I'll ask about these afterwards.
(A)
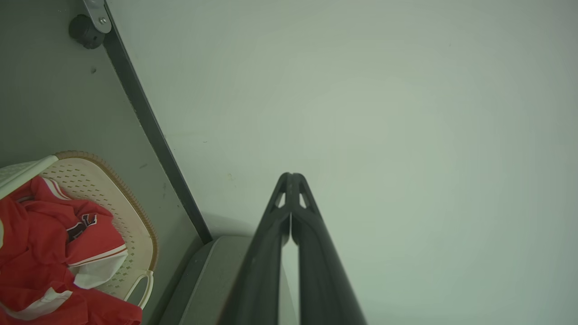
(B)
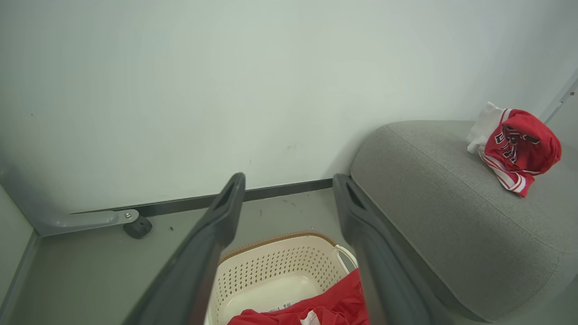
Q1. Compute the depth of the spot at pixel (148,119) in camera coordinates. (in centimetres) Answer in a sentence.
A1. The camera is separated from the spot at pixel (148,119) by 47.4 centimeters.

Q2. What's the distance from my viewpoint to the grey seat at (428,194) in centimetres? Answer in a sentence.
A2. The grey seat at (428,194) lies at roughly 55.8 centimeters from the camera.

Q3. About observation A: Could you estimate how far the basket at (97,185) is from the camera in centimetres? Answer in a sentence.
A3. The basket at (97,185) sits 37.4 centimeters from the camera.

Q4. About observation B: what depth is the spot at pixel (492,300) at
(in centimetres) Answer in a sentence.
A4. The spot at pixel (492,300) appears at a camera distance of 45.1 centimeters.

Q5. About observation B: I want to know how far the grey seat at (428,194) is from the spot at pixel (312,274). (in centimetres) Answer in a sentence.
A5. The straight-line distance between the grey seat at (428,194) and the spot at pixel (312,274) is 37.4 centimeters.

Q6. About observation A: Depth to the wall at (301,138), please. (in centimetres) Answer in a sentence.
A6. The range from the camera to the wall at (301,138) is 60.6 centimeters.

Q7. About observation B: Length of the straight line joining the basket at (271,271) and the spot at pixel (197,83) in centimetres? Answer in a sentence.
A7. The distance from the basket at (271,271) to the spot at pixel (197,83) is 48.2 centimeters.

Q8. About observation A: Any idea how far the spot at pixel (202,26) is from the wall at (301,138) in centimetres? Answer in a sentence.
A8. Taking depth into account, the spot at pixel (202,26) and the wall at (301,138) are 35.3 centimeters apart.

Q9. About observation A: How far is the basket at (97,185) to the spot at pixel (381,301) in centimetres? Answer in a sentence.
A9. The vector from the basket at (97,185) to the spot at pixel (381,301) has a length of 121.1 centimeters.

